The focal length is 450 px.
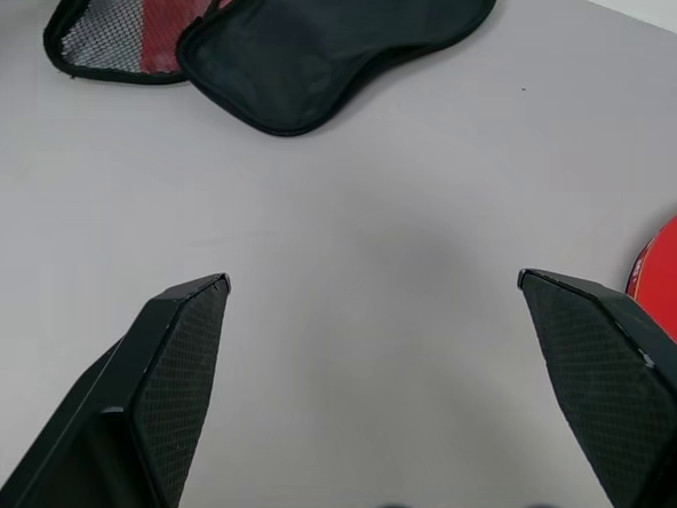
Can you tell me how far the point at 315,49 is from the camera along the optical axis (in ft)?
0.95

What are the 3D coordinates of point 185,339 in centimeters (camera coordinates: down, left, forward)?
(1.4, 2.6, 7.6)

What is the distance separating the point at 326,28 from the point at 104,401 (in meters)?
0.30

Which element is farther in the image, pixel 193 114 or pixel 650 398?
pixel 193 114

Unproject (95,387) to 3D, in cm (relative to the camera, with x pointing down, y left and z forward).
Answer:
(1.9, 3.4, 6.2)

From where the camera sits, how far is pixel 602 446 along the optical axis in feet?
0.25

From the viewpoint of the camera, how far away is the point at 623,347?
70 mm

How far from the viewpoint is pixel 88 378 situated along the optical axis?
0.06 m

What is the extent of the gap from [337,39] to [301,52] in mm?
27

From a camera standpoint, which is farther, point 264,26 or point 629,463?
point 264,26

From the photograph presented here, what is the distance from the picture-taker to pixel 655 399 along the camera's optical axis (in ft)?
0.21

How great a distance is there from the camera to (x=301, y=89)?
0.27m

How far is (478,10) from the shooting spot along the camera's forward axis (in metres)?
0.31

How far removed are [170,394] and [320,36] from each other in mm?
281

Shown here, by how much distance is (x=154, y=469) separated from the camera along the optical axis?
64 mm

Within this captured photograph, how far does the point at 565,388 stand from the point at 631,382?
20 millimetres

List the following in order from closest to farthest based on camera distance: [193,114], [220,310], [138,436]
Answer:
[138,436] → [220,310] → [193,114]

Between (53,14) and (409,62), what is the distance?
248mm

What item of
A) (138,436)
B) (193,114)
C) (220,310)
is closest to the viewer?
(138,436)

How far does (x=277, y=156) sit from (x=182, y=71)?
0.295 ft

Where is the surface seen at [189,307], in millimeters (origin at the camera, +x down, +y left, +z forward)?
(9, 26, 78)

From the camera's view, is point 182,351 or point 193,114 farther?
point 193,114

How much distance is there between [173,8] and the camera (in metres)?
0.31
